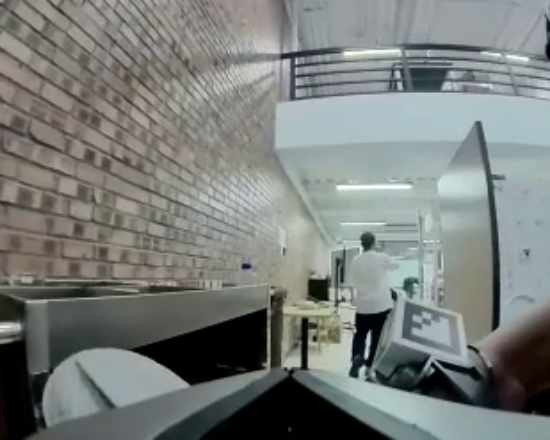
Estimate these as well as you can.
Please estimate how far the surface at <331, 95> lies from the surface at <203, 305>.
They're about 2.92 meters apart.
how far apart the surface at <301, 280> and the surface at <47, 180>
It's about 3.93 meters.
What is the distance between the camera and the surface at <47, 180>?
Looks like 0.63 meters.
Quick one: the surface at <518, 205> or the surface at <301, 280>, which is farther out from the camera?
Probably the surface at <301, 280>.
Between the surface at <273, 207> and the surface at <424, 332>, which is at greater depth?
The surface at <273, 207> is the farther one.
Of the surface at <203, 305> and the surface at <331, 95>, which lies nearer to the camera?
It's the surface at <203, 305>.
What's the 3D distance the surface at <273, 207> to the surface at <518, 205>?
Around 2.23 meters.
